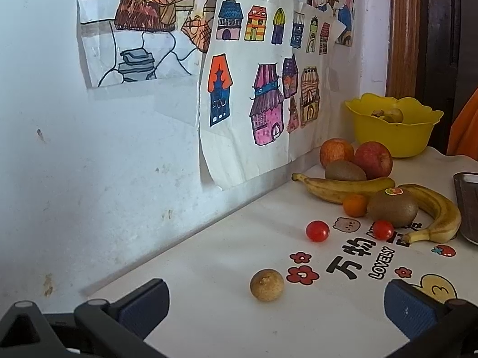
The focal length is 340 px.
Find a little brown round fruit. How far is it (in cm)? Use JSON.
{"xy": [267, 285], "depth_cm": 27.8}
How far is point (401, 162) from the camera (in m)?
0.68
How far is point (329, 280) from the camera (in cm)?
32.0
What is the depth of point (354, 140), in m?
0.82
